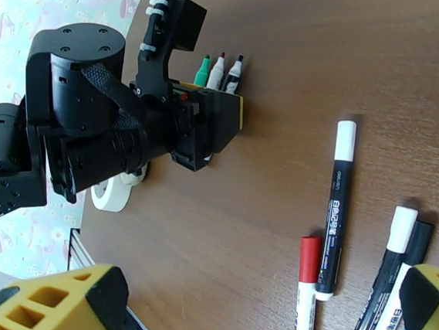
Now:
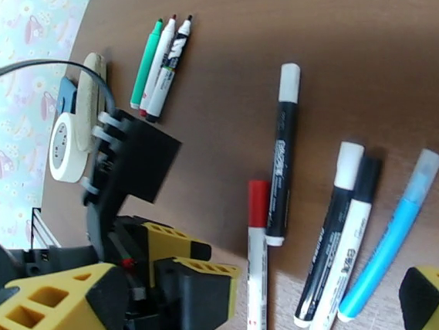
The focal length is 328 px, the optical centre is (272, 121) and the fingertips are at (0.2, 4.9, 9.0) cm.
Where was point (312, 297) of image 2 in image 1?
out of view
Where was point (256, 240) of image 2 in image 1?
[305, 294]
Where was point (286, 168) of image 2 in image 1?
[339, 227]
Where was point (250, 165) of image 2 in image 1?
[304, 224]
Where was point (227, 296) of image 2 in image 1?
out of view
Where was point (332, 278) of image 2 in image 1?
out of view
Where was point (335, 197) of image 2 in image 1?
[386, 260]
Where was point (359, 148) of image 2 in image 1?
[413, 213]
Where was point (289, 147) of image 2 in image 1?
[343, 206]
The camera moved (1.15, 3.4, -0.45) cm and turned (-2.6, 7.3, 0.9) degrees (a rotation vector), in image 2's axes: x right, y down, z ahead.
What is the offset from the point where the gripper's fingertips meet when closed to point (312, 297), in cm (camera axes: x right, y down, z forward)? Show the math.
Same point in image 1: out of view, so can't triangulate
Estimated depth ≈ 21.4 cm
Right of the camera ≈ 3.0 cm
Down from the camera ≈ 12.9 cm
Offset = (right, down, depth) - fingertips = (3.0, 12.9, 21.4) - (0.2, 4.9, 9.0) = (2.8, 8.0, 12.4) cm
Would closing now pinch that exact spot? no
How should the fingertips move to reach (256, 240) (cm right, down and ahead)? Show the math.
Same point in image 1: (305, 294)
Lens distortion: too large to triangulate
Estimated depth ≈ 24.8 cm
Right of the camera ≈ -1.2 cm
Down from the camera ≈ 9.5 cm
Offset = (right, down, depth) - fingertips = (-1.2, 9.5, 24.8) - (0.2, 4.9, 9.0) = (-1.4, 4.6, 15.8) cm
Would closing now pinch that exact spot? no
